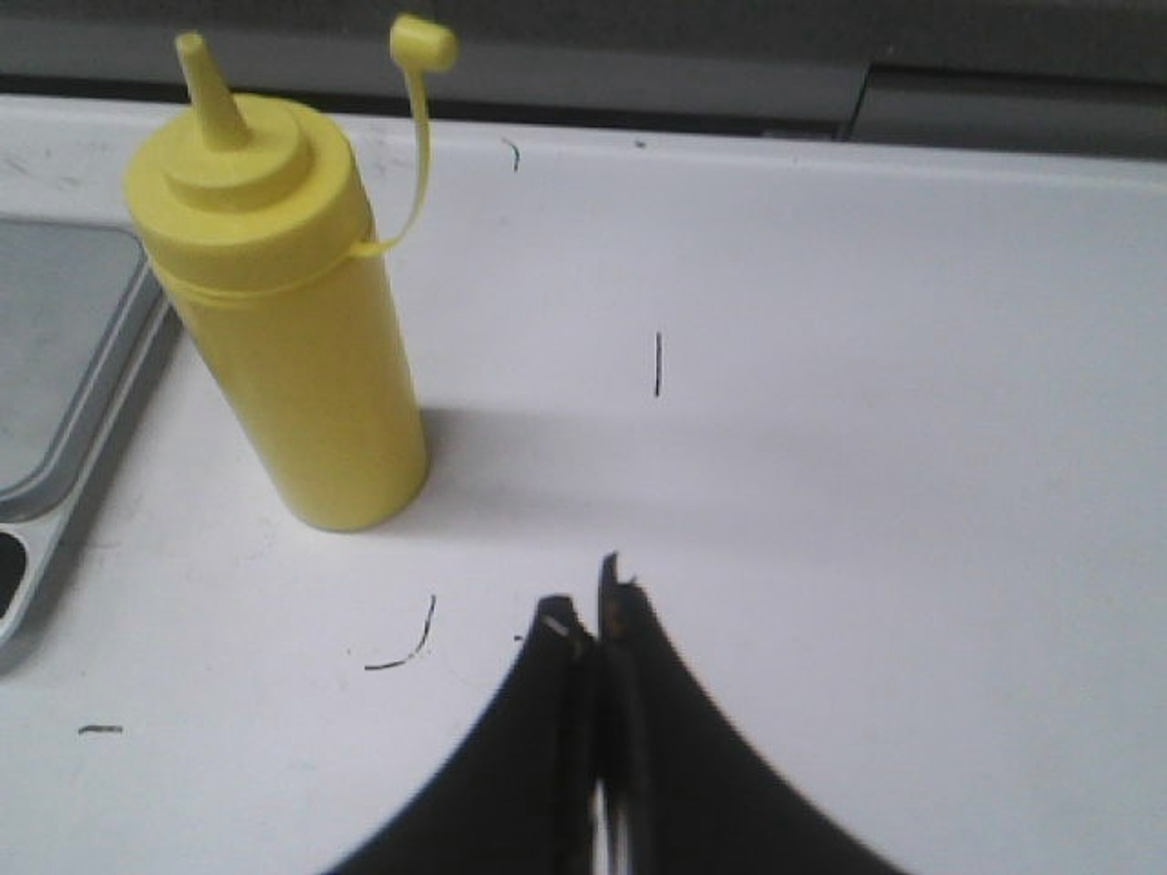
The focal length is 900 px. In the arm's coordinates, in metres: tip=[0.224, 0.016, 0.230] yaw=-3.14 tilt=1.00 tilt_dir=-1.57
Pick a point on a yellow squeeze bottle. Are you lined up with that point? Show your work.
Yellow squeeze bottle: pixel (245, 192)
Where the gripper would land, going straight down: below the image
Offset right in the image ~ -0.089 m
Offset up in the image ~ 0.140 m
Image right, in the arm's axes = (cos(yaw), sin(yaw)) = (cos(-3.14), sin(-3.14)) = (-1.000, -0.002)
Image up, in the arm's axes = (-sin(yaw), cos(yaw)) = (0.002, -1.000)
Move = offset right * image right + offset up * image up = -0.089 * (-1.000, -0.002) + 0.140 * (0.002, -1.000) = (0.089, -0.140) m
Goal = tip + move = (0.224, 0.016) + (0.089, -0.140) = (0.313, -0.124) m
Length of the move = sqrt(0.089**2 + (-0.140)**2) = 0.166 m
Lined up (within 0.02 m)? 0.166 >= 0.02, so no
